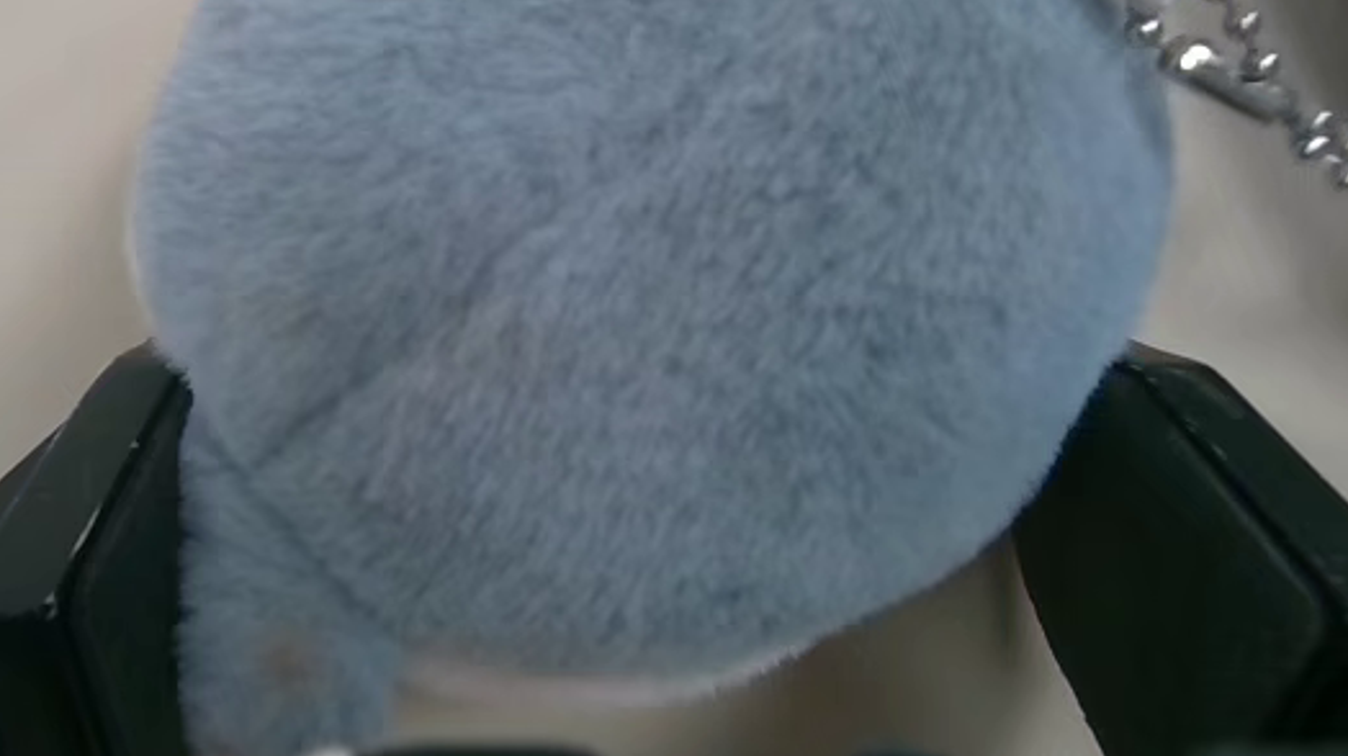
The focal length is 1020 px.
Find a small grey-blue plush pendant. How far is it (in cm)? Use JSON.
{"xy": [626, 207], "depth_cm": 6.5}
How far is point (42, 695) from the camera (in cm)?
6.2
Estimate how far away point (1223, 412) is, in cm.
7.3
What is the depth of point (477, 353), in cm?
6.6
